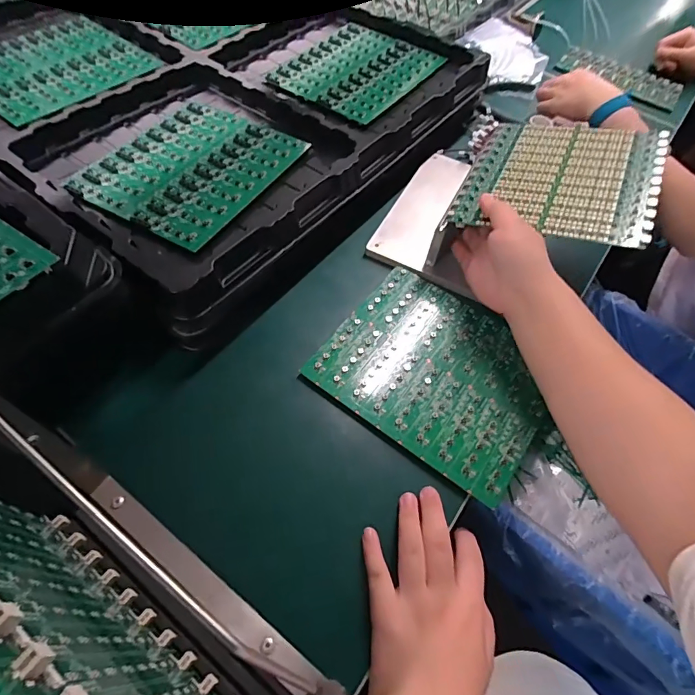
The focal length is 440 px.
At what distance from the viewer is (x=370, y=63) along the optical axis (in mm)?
586

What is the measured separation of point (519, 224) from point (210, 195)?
0.961ft

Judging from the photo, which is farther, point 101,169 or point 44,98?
point 44,98

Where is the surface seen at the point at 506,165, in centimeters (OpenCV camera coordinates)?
(16.9, -19.4, 46.3)

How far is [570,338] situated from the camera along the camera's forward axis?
34.8 cm

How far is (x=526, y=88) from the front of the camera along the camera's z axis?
0.689m

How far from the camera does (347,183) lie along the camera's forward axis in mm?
447

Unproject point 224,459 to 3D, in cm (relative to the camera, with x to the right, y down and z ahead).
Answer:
(-10.4, 9.5, 36.9)

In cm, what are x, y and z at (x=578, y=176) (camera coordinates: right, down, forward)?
(22.8, -16.9, 43.0)

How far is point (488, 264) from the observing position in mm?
397

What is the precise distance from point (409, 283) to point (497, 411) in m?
0.159

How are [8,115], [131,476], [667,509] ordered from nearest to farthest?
[667,509] → [131,476] → [8,115]

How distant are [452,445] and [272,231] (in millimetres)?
249

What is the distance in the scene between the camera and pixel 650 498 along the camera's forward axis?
0.965 ft

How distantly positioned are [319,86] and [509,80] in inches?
13.39

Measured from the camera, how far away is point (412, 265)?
467 millimetres

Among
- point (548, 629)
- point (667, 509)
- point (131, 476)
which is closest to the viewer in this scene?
point (667, 509)

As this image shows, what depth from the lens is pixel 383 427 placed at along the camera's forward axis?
0.371 m

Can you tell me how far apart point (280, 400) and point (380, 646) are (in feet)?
0.679

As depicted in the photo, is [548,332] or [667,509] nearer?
[667,509]

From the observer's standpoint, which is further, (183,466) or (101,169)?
(101,169)

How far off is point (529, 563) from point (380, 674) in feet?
0.933

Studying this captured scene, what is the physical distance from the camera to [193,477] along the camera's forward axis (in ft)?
1.148
